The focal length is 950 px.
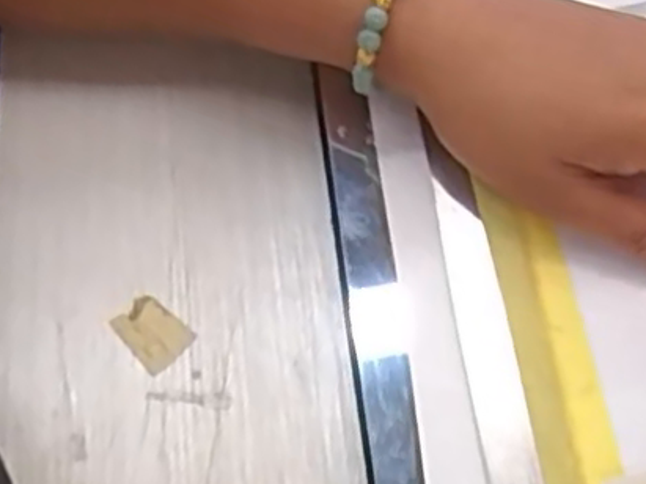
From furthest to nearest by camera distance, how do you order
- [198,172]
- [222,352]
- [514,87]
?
[198,172]
[222,352]
[514,87]

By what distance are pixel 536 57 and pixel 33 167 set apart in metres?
0.19

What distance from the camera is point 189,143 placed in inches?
14.87

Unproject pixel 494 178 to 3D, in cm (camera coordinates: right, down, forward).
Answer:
(5.6, -2.1, 31.0)

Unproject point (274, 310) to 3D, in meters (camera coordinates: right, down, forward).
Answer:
(-0.014, 0.022, 0.337)

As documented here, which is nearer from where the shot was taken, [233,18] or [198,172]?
[233,18]

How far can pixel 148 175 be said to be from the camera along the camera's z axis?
371 mm

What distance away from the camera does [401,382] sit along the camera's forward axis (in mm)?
296

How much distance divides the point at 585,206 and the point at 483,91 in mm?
49

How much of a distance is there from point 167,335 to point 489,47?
0.460ft

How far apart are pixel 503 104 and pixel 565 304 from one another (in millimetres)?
67

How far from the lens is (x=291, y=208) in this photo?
359mm

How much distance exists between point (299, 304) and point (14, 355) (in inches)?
3.46

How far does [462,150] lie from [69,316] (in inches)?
5.44

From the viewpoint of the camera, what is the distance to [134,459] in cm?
32.0

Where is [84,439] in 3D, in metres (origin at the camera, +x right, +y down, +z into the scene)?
(-0.068, 0.059, 0.325)

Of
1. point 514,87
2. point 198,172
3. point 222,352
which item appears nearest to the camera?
point 514,87

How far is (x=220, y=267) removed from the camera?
0.35m

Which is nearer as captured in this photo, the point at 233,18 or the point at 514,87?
the point at 514,87

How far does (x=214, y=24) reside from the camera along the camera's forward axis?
348 mm

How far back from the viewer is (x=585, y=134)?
0.926 feet

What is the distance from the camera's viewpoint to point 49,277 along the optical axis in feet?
1.15
